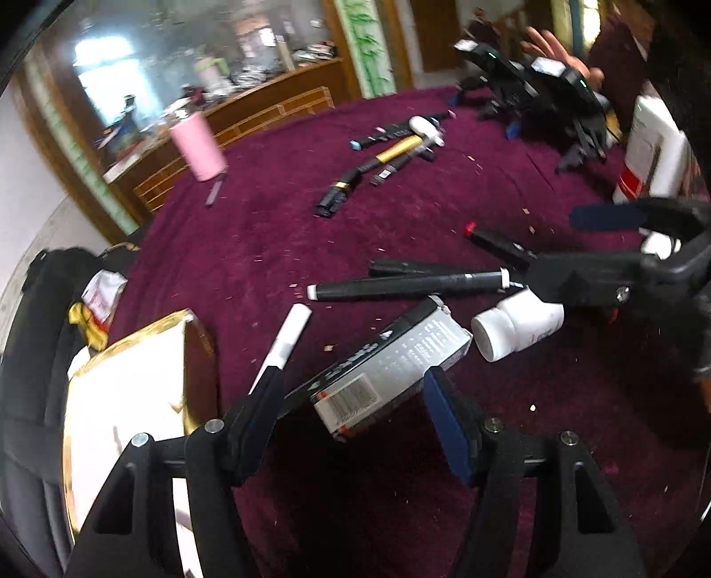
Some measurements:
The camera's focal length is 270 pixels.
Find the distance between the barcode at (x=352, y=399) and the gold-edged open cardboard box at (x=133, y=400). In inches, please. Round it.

8 in

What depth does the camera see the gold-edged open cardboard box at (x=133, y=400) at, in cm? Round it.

17 cm

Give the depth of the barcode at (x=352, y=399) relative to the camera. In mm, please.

140 mm

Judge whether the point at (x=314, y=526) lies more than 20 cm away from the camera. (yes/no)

No

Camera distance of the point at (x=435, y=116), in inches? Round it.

15 in

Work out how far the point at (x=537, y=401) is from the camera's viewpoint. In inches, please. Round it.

5 in

